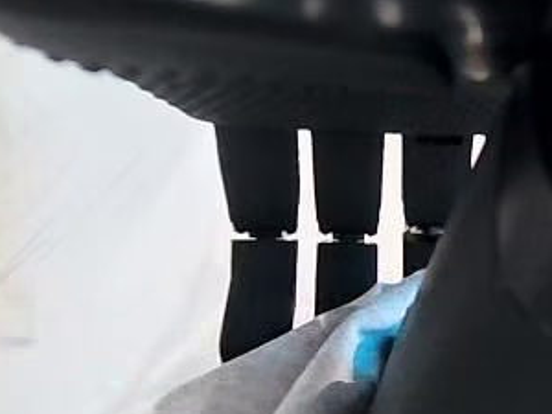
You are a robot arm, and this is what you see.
What distance is the spot at pixel (x=429, y=275) from the camera at in cm? -> ~6.4 centimeters
Estimate the distance between the camera and the spot at pixel (x=295, y=172). I need it in cm. -> ~13.8 centimeters
Report the depth difference of the spot at pixel (x=291, y=352) with respect to the spot at pixel (x=379, y=91). I need it in cm. -> ~2.2 centimeters
The spot at pixel (x=470, y=146) — depth in cm? -> ~12.8 centimeters
